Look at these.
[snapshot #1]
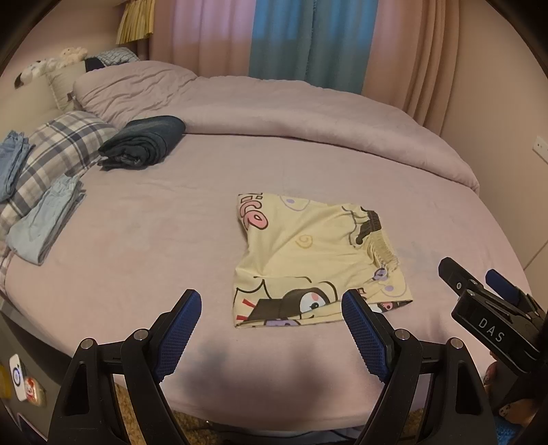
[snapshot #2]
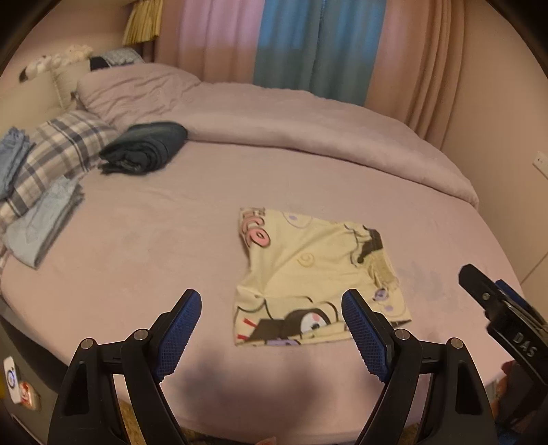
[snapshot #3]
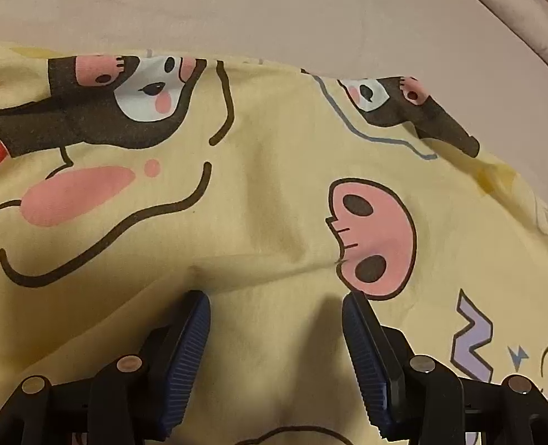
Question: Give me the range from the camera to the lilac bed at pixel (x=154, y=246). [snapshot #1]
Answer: Close to 11.3 in.

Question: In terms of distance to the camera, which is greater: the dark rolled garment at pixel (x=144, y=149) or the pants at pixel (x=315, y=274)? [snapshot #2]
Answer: The dark rolled garment lies farther out.

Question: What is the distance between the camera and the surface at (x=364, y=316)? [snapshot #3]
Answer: Estimated at 3.9 in.

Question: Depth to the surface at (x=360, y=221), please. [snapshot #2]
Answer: About 16.0 in from the camera.

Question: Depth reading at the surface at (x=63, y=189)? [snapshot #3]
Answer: Maybe 4.0 in.

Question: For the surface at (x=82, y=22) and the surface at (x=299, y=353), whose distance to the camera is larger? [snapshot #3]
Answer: the surface at (x=82, y=22)

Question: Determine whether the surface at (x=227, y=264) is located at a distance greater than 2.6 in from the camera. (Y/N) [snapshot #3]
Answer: Y

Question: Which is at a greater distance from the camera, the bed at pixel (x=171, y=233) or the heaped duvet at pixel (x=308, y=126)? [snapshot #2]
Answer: Looks like the heaped duvet.

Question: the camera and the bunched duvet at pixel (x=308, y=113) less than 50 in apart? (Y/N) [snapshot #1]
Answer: Y

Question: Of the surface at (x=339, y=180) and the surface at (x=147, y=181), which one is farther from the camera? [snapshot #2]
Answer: the surface at (x=339, y=180)

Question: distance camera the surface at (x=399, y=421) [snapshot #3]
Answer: Looks like 2.5 in.

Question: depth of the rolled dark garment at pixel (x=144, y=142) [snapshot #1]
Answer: Roughly 16.5 in.

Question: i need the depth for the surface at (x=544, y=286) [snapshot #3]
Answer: Close to 7.9 in.

